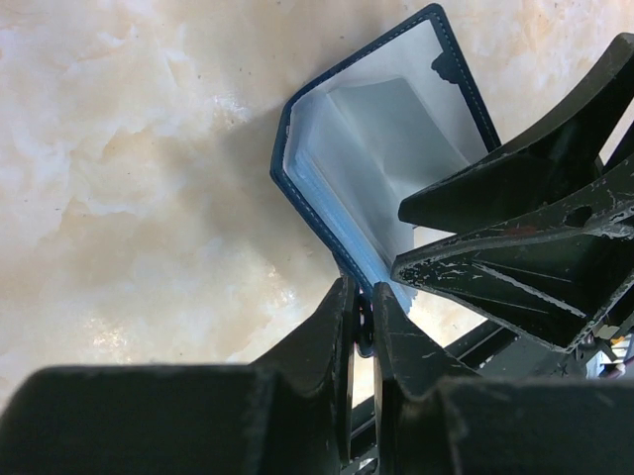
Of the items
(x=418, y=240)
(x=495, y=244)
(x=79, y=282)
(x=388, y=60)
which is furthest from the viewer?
(x=418, y=240)

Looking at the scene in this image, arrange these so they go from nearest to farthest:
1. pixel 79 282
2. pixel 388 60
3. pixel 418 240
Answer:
pixel 79 282
pixel 388 60
pixel 418 240

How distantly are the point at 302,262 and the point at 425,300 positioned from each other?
101 mm

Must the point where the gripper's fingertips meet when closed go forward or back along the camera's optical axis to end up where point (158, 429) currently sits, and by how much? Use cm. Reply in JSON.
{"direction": "back", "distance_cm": 11.6}

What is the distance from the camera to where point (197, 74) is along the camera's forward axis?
7.23 inches

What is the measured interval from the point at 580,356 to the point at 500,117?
0.269 m

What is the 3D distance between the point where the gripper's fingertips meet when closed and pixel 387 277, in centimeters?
3.8

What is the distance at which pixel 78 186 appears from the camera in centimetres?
17.0

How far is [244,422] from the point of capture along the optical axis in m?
0.043

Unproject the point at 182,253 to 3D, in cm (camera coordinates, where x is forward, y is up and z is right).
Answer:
(19.4, -0.7, -5.8)

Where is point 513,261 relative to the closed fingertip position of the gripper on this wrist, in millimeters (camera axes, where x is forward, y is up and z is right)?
(14, 10, 62)

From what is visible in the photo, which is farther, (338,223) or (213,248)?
(213,248)

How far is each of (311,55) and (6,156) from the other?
13.0 centimetres

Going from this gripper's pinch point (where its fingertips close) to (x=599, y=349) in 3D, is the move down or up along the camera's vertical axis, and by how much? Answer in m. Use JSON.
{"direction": "down", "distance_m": 0.099}

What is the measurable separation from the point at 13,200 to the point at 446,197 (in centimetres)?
17.2

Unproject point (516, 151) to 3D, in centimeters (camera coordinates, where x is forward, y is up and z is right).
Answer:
(17.7, 3.7, 8.7)

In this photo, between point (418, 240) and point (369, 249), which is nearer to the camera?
point (369, 249)

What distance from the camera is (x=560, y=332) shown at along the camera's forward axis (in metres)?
0.170

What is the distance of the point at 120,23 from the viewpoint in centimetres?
16.7

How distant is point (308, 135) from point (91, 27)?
86 millimetres

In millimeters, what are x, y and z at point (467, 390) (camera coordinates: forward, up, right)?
(39, -14, 14)

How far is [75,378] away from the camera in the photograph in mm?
35

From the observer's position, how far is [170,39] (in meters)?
0.176

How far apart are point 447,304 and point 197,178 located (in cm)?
19.1

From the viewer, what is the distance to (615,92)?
15.5cm

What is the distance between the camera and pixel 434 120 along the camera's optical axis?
0.661 feet

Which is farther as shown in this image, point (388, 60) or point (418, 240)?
point (418, 240)
